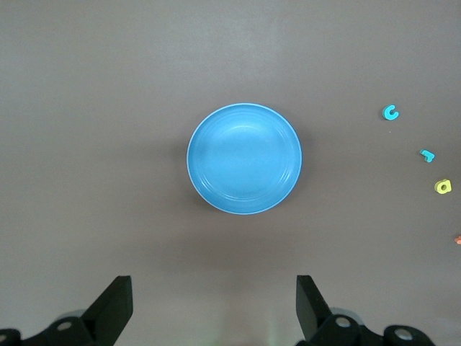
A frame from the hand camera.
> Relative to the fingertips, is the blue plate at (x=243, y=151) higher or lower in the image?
The blue plate at (x=243, y=151) is higher in the image.
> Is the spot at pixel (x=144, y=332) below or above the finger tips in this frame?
In the frame, the spot at pixel (x=144, y=332) is below the finger tips.
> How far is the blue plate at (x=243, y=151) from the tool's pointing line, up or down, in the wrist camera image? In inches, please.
I'd say 3.0 inches up.
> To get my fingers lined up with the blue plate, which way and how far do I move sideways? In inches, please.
Roughly 1.2 inches to the right for the blue plate.
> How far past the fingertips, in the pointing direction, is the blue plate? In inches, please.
I'd say 13.3 inches.
